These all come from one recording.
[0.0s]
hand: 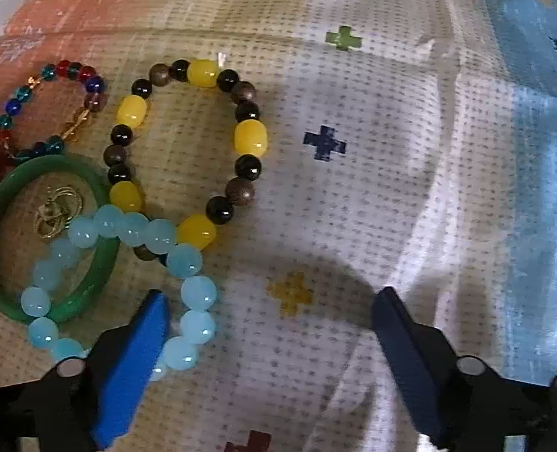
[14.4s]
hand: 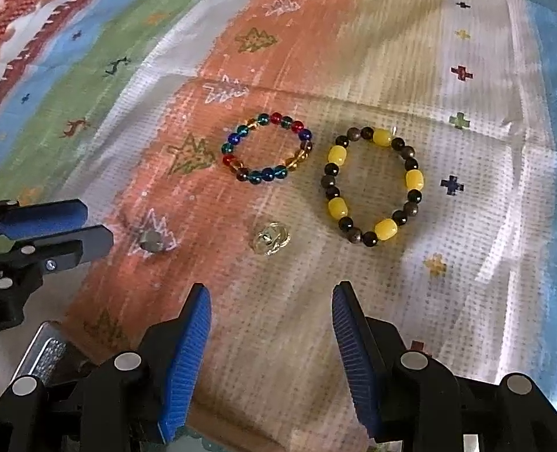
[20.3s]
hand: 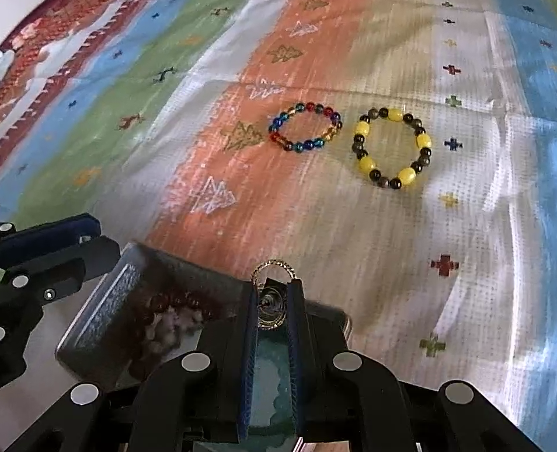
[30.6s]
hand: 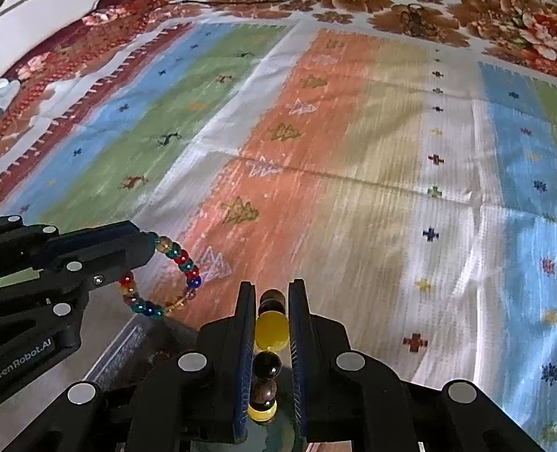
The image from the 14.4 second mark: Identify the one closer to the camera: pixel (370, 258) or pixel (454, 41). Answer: pixel (370, 258)
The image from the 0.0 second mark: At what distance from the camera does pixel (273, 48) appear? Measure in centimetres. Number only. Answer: 14.7
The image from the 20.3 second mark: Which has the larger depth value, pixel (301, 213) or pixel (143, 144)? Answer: pixel (143, 144)
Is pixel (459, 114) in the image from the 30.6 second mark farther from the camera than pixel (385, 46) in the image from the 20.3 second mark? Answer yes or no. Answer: yes
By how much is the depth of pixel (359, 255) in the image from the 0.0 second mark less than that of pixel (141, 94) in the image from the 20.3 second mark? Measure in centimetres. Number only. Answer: 27.1
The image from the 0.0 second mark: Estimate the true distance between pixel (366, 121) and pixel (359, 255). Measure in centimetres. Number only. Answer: 5.4
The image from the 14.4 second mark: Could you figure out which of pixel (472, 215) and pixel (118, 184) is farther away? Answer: pixel (118, 184)
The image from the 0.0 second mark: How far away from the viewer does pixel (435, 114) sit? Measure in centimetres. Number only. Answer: 13.6
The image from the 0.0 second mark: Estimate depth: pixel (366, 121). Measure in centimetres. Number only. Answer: 13.5
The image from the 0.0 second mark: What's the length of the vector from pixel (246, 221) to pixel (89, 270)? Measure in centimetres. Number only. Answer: 6.2
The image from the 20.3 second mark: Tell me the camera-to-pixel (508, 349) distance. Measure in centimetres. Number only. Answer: 18.8
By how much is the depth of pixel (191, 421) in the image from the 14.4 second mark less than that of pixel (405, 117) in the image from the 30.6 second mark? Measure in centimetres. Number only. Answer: 31.0
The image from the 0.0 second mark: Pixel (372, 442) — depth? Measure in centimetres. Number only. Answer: 9.9
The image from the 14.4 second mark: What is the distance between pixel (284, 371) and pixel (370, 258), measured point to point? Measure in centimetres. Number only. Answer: 8.7
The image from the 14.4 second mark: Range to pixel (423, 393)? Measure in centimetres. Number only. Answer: 6.6
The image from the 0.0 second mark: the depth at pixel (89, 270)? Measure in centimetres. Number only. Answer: 12.0
